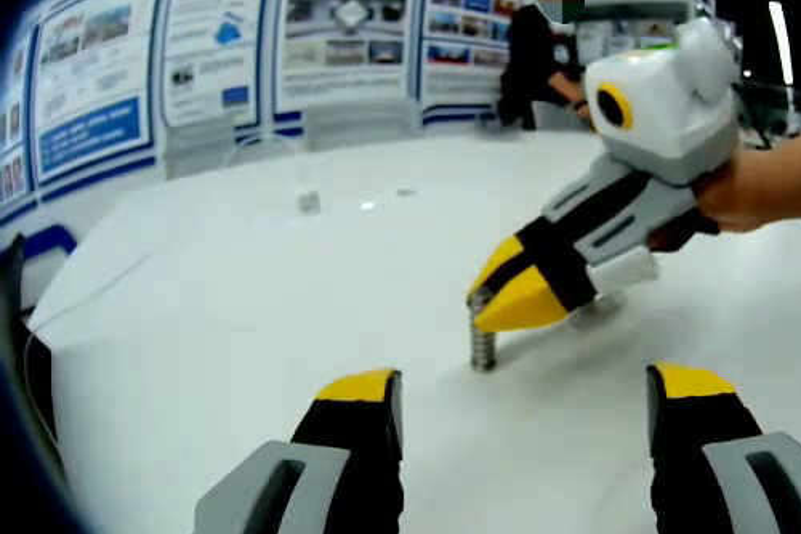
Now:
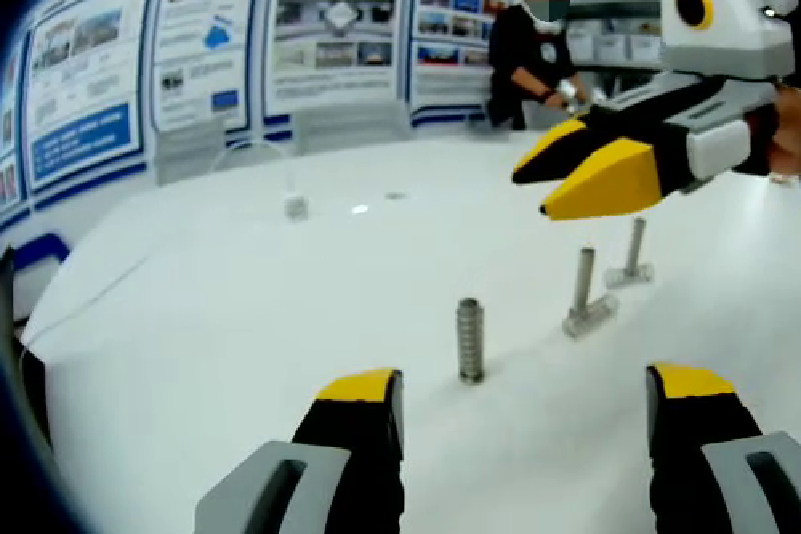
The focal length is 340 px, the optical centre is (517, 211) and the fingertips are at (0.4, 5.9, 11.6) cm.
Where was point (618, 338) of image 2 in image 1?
[625, 333]
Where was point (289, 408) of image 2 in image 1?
[295, 400]
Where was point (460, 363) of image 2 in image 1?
[472, 351]
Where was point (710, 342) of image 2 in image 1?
[715, 339]
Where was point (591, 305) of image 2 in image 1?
[600, 300]
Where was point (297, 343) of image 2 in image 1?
[305, 337]
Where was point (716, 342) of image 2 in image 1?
[721, 339]
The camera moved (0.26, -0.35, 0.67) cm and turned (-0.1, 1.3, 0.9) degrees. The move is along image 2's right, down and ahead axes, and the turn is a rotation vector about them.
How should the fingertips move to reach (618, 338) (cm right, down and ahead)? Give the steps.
Match in image 1: (625, 333)
Lens distortion: small
Without the rotation = (625, 333) rotated by (0.1, -1.3, -0.9) degrees = (618, 330)
Shift in y = 330 - 338 = -8 px, too small to triangulate
Estimated depth ≈ 23.0 cm
Right of the camera ≈ 7.4 cm
Down from the camera ≈ 9.4 cm
From the fingertips = (right, down, depth) - fingertips = (7.4, 9.4, 23.0) - (0.4, 5.9, 11.6) = (7.0, 3.5, 11.4) cm
Between the fingers? no
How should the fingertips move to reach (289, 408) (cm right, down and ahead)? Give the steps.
Match in image 1: (295, 400)
Lens distortion: too large to triangulate
Estimated depth ≈ 14.1 cm
Right of the camera ≈ -13.4 cm
Down from the camera ≈ 11.6 cm
From the fingertips = (right, down, depth) - fingertips = (-13.4, 11.6, 14.1) - (0.4, 5.9, 11.6) = (-13.8, 5.7, 2.5) cm
Between the fingers? no
